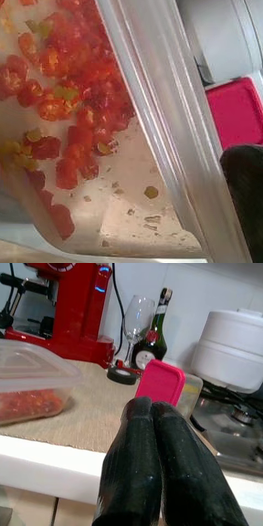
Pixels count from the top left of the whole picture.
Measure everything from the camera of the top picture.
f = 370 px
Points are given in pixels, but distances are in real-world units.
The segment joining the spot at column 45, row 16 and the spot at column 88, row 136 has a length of 4cm.
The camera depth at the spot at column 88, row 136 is 12cm.
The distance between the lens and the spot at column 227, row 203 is 10cm.
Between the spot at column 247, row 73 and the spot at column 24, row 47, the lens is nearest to the spot at column 24, row 47.
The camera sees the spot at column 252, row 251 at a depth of 9cm.
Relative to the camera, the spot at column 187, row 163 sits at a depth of 9cm.
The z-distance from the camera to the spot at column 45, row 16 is 11cm.
